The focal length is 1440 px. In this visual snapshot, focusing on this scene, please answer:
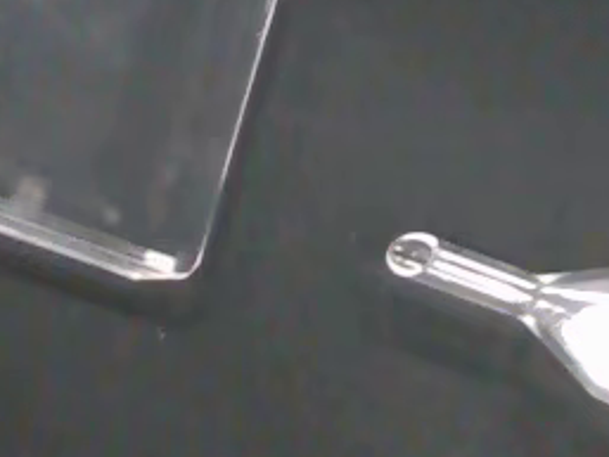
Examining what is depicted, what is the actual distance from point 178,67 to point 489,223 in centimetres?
8.8

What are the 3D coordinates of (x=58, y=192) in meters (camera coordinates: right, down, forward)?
(-0.058, -0.008, 0.337)

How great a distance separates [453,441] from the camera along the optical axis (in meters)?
0.35

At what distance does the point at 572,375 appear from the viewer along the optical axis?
1.194ft

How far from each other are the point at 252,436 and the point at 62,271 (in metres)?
0.06

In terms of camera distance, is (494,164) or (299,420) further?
(494,164)

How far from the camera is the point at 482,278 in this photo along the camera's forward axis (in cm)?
36.3

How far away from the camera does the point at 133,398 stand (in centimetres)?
32.7

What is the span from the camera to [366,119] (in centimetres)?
36.9

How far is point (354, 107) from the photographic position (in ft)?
1.21

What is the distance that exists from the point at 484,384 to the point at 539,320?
0.071 ft

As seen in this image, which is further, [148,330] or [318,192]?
[318,192]

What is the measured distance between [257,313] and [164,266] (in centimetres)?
2.5

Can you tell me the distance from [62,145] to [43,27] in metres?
0.03

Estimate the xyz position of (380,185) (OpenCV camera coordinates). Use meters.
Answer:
(0.019, -0.011, 0.365)

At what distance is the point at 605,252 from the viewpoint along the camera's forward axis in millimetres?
379

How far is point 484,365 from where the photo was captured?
0.36 meters

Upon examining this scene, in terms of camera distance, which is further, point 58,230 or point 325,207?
point 325,207

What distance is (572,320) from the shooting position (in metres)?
0.36

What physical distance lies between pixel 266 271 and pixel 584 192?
92mm

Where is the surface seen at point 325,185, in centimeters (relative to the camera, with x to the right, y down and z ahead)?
(0.5, -1.1, 36.0)
